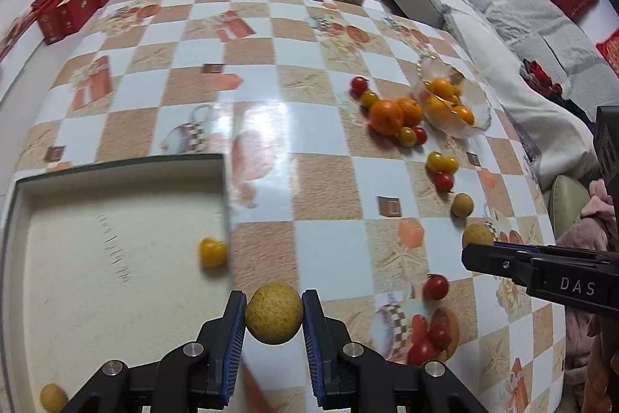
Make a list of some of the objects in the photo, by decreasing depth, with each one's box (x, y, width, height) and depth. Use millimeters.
1. clear glass bowl: [412, 55, 79, 84], 276 mm
2. red cherry tomato: [350, 77, 18, 19], 267 mm
3. yellow cherry tomato: [441, 156, 19, 19], 246 mm
4. red cherry tomato: [434, 173, 20, 19], 240 mm
5. red cherry tomato: [412, 314, 17, 28], 203 mm
6. red cherry tomato: [423, 275, 26, 25], 199 mm
7. red cherry tomato: [427, 323, 24, 28], 186 mm
8. yellow cherry tomato: [199, 237, 28, 31], 183 mm
9. red cherry tomato: [407, 338, 30, 28], 180 mm

